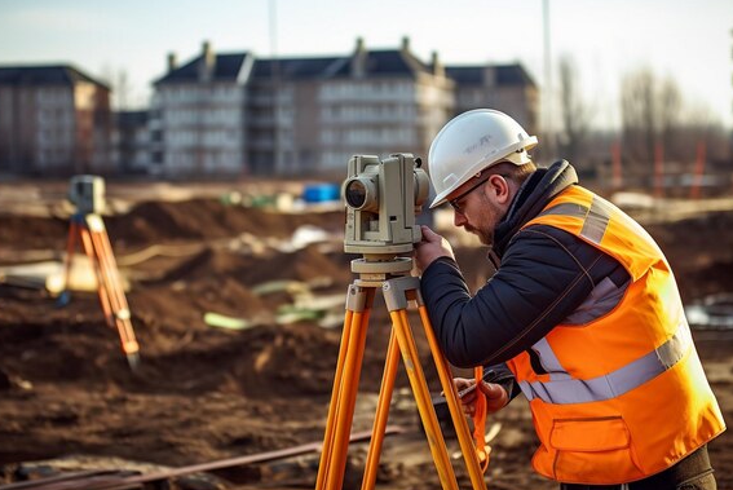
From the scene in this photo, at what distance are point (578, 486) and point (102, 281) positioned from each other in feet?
25.7

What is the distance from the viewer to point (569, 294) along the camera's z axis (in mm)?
2534

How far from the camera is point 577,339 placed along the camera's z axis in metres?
2.62

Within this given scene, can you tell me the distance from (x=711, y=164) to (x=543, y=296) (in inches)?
2744

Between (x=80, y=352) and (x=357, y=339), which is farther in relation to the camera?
(x=80, y=352)

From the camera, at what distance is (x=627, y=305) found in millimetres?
2571

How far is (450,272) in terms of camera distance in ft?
9.21

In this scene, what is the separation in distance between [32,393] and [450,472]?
6.64 m

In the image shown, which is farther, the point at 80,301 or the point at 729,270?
the point at 729,270

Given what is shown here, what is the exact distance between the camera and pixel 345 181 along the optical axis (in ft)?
9.18

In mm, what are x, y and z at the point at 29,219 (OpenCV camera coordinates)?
(-8733, -670, 24845)

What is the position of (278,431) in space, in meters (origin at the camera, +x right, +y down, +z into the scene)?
(-0.69, 1.46, 7.54)

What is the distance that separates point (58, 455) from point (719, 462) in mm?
4460

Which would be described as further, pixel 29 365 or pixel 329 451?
pixel 29 365

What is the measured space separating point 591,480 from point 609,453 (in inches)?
4.2

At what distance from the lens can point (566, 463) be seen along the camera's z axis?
2687 mm

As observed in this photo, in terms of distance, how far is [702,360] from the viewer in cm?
969

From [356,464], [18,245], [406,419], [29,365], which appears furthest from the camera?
[18,245]

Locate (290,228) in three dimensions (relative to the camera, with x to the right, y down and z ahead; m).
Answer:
(-2.16, -0.48, 27.14)

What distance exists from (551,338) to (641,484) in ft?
1.56

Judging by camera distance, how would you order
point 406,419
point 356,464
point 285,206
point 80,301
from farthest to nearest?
point 285,206 → point 80,301 → point 406,419 → point 356,464

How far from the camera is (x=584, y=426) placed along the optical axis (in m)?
2.65

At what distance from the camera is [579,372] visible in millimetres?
2624
